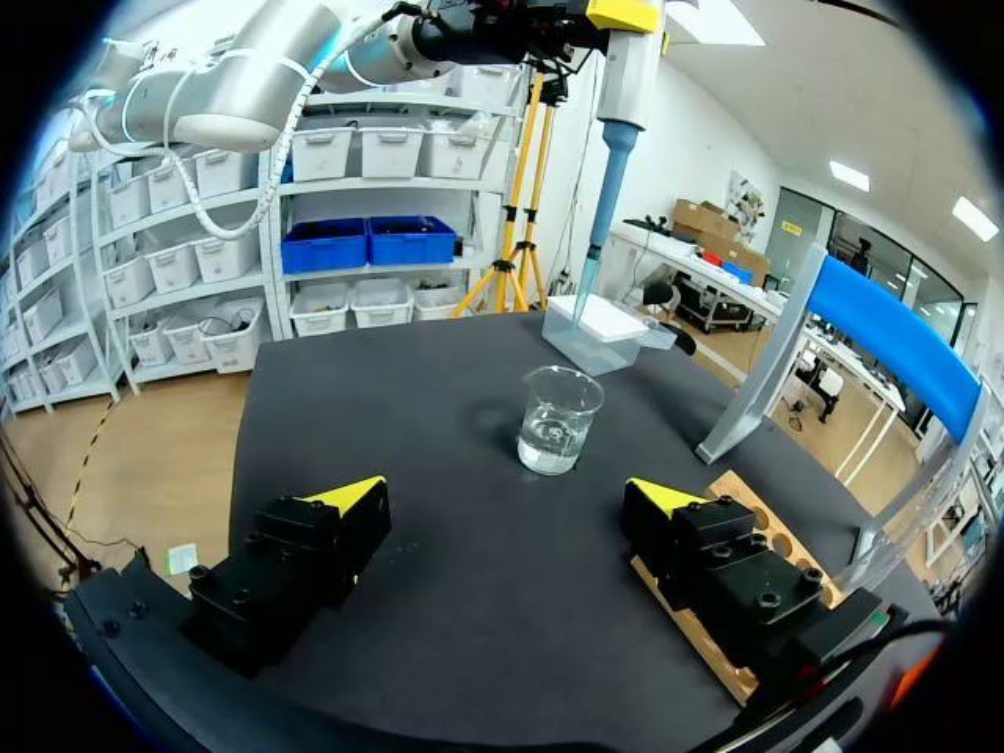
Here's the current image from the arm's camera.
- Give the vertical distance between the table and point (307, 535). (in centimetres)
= 14.5
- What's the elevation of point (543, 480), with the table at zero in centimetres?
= 0.0
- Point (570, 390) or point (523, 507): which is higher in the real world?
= point (570, 390)
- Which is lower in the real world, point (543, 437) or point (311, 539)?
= point (543, 437)
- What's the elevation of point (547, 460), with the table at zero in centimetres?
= 2.2
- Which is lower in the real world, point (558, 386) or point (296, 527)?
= point (558, 386)
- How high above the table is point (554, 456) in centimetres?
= 2.8
